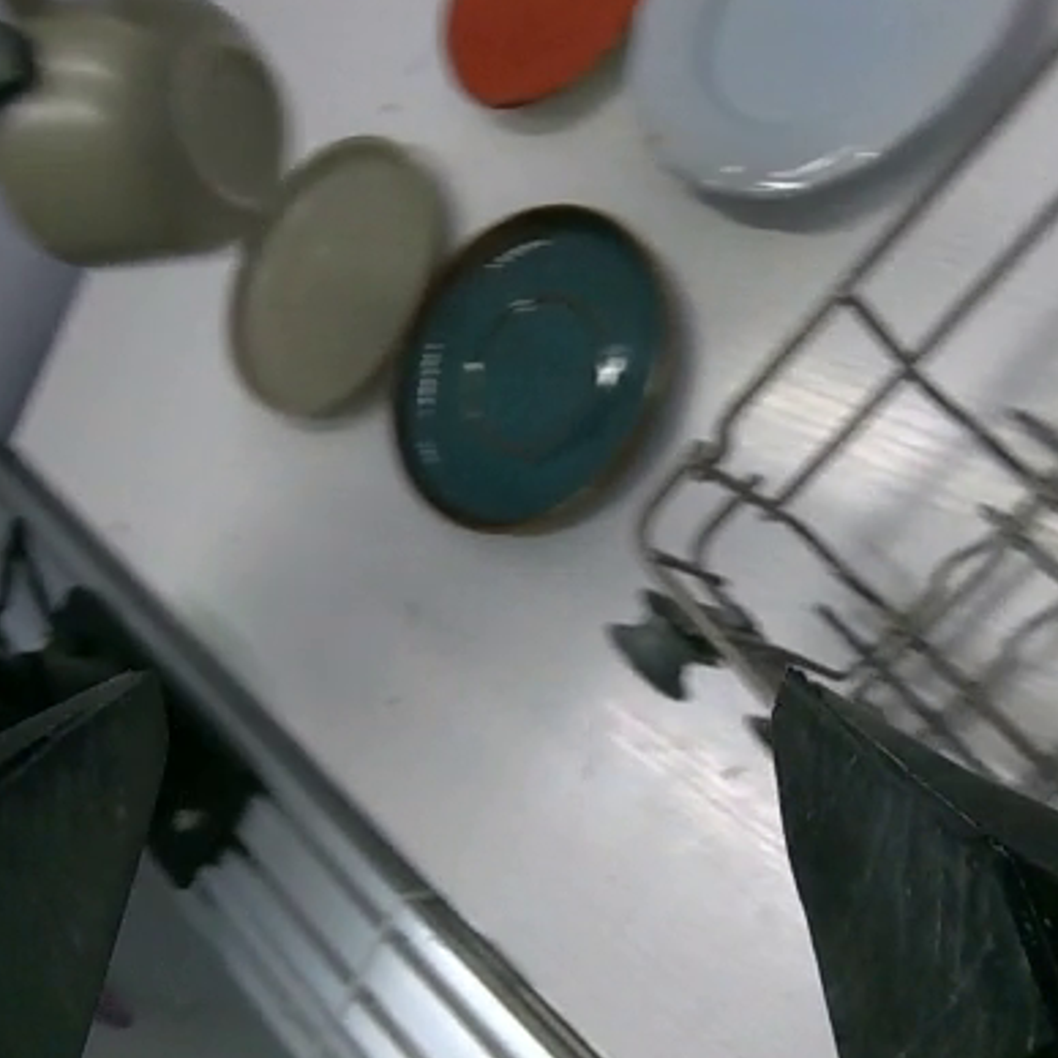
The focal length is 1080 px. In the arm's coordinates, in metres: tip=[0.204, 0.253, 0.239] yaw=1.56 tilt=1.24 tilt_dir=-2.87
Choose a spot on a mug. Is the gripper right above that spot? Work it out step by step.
Mug: at (143, 143)
Going straight down, the gripper lands at: (960, 785)
Gap right in the image ~ -0.094 m
Gap up in the image ~ 0.133 m
Image right, in the arm's axes = (cos(yaw), sin(yaw)) = (cos(1.56), sin(1.56)) = (0.011, 1.000)
Image up, in the arm's axes = (-sin(yaw), cos(yaw)) = (-1.000, 0.011)
Move = gap right * image right + gap up * image up = -0.094 * (0.011, 1.000) + 0.133 * (-1.000, 0.011) = (-0.134, -0.093) m
Target = tip + move = (0.204, 0.253) + (-0.134, -0.093) = (0.070, 0.160) m
Length of the move = sqrt((-0.134)**2 + (-0.093)**2) = 0.163 m
Lined up (within 0.02 m)? 0.163 >= 0.02, so no
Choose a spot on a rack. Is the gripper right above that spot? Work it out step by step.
Rack: at (961, 505)
Going straight down, the gripper lands at: (960, 785)
Gap right in the image ~ 0.009 m
Gap up in the image ~ 0.086 m
Image right, in the arm's axes = (cos(yaw), sin(yaw)) = (cos(1.56), sin(1.56)) = (0.011, 1.000)
Image up, in the arm's axes = (-sin(yaw), cos(yaw)) = (-1.000, 0.011)
Move = gap right * image right + gap up * image up = 0.009 * (0.011, 1.000) + 0.086 * (-1.000, 0.011) = (-0.086, 0.010) m
Target = tip + move = (0.204, 0.253) + (-0.086, 0.010) = (0.118, 0.263) m
Length of the move = sqrt((-0.086)**2 + 0.010**2) = 0.087 m
Lined up (within 0.02 m)? 0.087 >= 0.02, so no
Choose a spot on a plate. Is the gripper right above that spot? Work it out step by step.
Plate: at (797, 42)
Going straight down, the gripper lands at: (960, 785)
Gap right in the image ~ -0.029 m
Gap up in the image ~ 0.279 m
Image right, in the arm's axes = (cos(yaw), sin(yaw)) = (cos(1.56), sin(1.56)) = (0.011, 1.000)
Image up, in the arm's axes = (-sin(yaw), cos(yaw)) = (-1.000, 0.011)
Move = gap right * image right + gap up * image up = -0.029 * (0.011, 1.000) + 0.279 * (-1.000, 0.011) = (-0.279, -0.026) m
Target = tip + move = (0.204, 0.253) + (-0.279, -0.026) = (-0.075, 0.227) m
Length of the move = sqrt((-0.279)**2 + (-0.026)**2) = 0.280 m
Lined up (within 0.02 m)? 0.280 >= 0.02, so no
